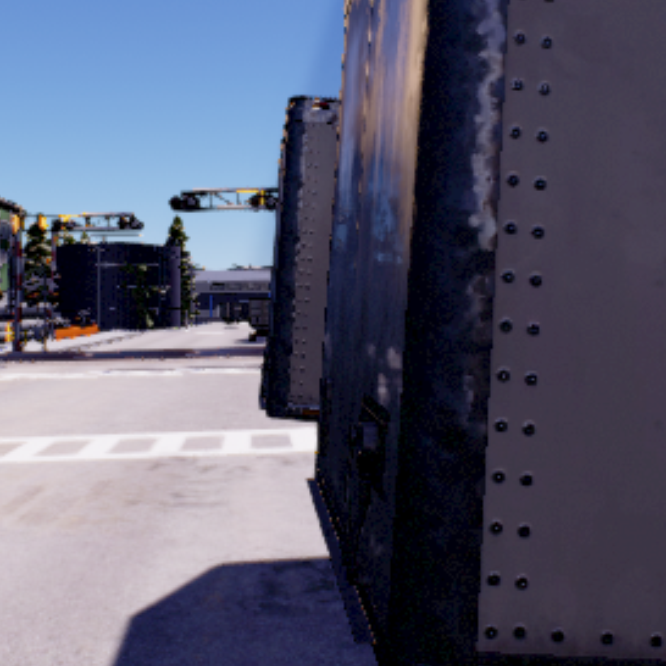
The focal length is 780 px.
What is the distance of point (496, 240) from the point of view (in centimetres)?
192

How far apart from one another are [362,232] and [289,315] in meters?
3.83

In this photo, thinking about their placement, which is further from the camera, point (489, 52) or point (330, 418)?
point (330, 418)

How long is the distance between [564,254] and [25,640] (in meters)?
6.44

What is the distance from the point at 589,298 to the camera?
195 centimetres

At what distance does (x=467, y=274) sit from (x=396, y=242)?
0.42 m

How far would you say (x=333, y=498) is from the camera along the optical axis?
3.51m

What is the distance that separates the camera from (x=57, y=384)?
3028cm

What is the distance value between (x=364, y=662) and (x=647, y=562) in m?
4.83

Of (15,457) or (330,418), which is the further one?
(15,457)

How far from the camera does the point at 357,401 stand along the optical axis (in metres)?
2.93

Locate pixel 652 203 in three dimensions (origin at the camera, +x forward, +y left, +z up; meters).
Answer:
(1.96, -0.80, 0.33)

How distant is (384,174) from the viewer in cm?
261

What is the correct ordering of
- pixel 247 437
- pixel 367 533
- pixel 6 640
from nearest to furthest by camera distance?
pixel 367 533, pixel 6 640, pixel 247 437

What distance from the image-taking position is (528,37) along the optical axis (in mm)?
1912

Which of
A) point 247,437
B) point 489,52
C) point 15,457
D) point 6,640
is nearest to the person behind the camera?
point 489,52

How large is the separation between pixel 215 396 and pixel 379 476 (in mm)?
23028

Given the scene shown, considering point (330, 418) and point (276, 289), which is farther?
point (276, 289)

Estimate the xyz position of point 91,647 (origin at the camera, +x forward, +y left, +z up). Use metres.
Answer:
(6.66, 1.99, -2.54)

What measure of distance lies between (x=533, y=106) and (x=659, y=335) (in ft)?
2.13

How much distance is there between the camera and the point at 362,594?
253 centimetres

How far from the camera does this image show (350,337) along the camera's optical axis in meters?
3.26

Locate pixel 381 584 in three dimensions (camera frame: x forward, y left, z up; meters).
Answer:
(2.23, -0.13, -0.67)
